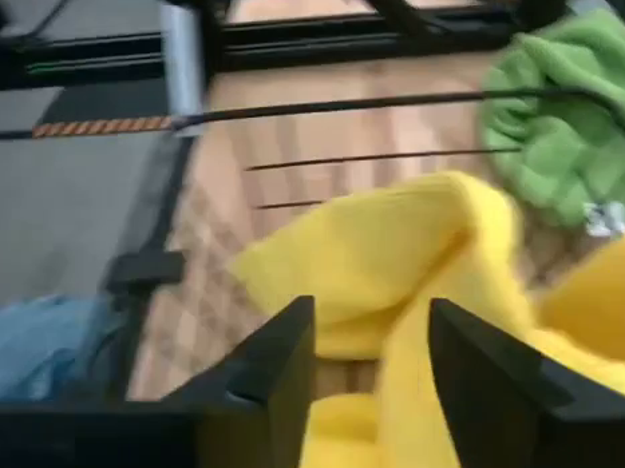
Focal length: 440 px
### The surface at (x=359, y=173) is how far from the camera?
36.1 centimeters

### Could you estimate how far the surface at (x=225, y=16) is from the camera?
46.0 centimeters

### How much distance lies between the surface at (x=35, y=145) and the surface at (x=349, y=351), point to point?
203.0 centimeters

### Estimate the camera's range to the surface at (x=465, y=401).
8.1 centimeters

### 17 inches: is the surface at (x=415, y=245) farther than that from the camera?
no

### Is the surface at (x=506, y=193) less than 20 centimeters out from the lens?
no

